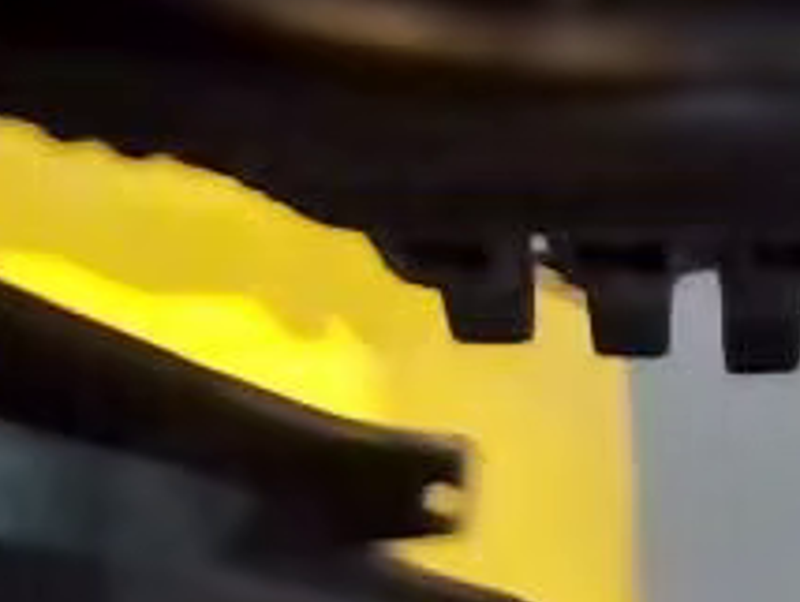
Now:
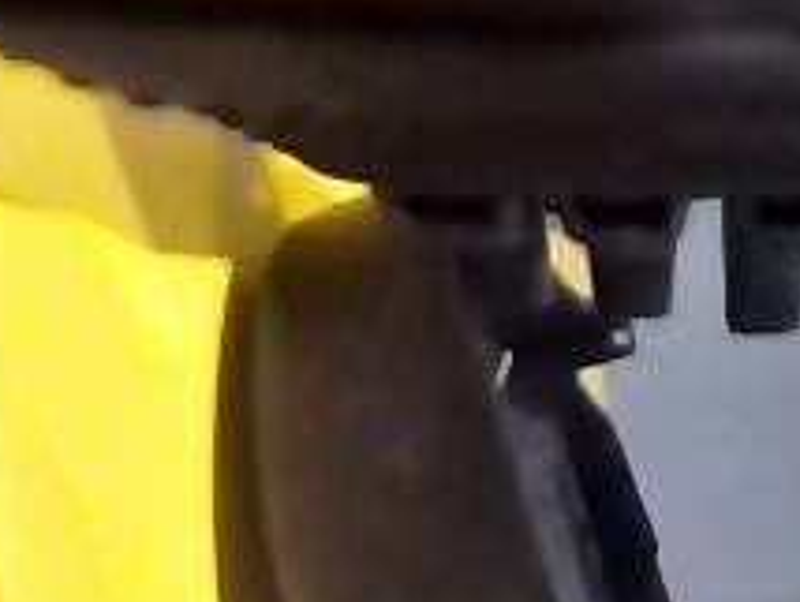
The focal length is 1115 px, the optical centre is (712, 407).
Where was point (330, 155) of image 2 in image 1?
on the gripper
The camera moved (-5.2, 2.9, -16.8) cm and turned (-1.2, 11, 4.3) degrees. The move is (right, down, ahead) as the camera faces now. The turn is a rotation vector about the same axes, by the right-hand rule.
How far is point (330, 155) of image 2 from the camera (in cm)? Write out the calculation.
Match in image 1: it moves with the camera, so can't triangulate
Depth by eye ≈ 6.8 cm
